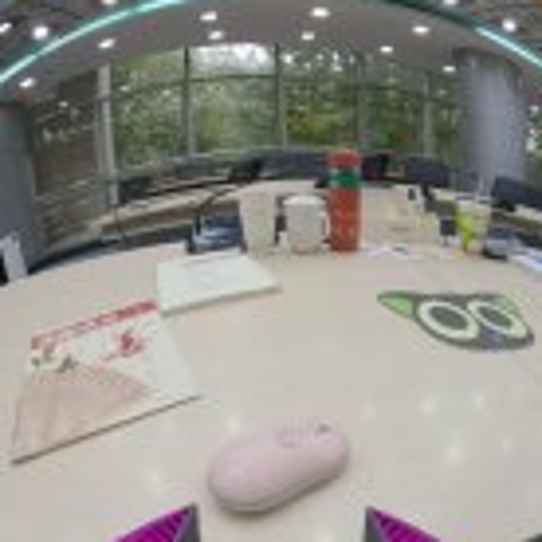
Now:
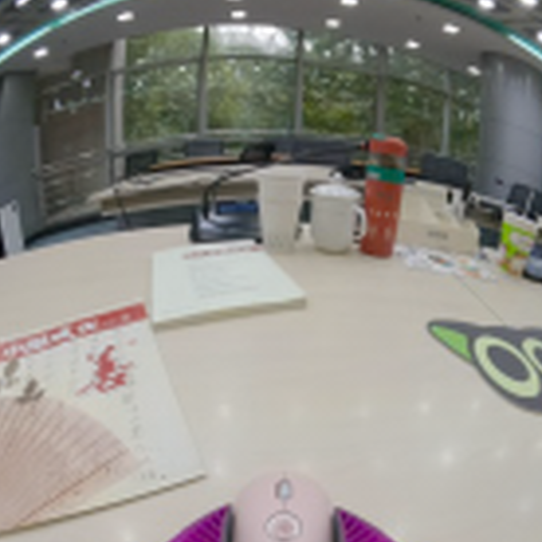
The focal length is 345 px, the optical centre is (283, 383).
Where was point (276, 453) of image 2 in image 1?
[252, 379]
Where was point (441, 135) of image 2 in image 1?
[424, 137]
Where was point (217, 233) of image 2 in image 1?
[210, 245]
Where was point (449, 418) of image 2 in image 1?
[387, 354]
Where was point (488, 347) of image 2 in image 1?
[432, 308]
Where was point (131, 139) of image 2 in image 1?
[123, 166]
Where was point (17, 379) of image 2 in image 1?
[54, 357]
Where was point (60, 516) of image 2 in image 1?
[96, 430]
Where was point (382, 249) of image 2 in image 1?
[349, 245]
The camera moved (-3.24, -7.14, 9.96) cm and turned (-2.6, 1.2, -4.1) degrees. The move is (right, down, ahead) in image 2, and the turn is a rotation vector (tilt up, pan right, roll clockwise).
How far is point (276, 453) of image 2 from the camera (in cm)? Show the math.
Same point in image 1: (252, 379)
Lens distortion: small
Corrected for the turn = (252, 379) rotated by (2.6, -1.2, 4.1) degrees = (246, 361)
Disparity in y = 361 - 453 = -92 px
Pixels from centre = 361 - 383 = -22 px
Depth = (focal length · move down - pixels from centre · move ahead) / disparity = (345 · (-7.14) - (-22) · 9.96) / (-92) = (-2463.3 - (-219.12)) / (-92) = -2244.18 / (-92) = 24.4 cm
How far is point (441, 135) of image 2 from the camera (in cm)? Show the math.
Same point in image 1: (424, 137)
Lens distortion: too large to triangulate
Depth ≈ 410.9 cm
